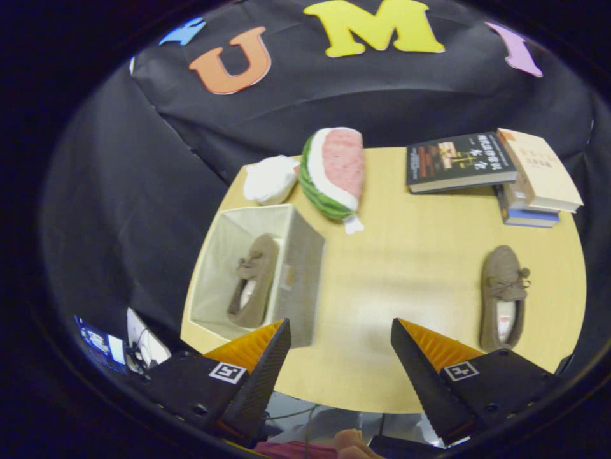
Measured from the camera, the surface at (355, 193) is 41.6 centimetres away.
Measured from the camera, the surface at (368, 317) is 34.0 centimetres away.
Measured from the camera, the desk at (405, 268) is 36.2 centimetres away.
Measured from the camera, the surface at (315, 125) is 64.6 centimetres away.
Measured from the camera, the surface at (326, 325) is 36.3 centimetres away.
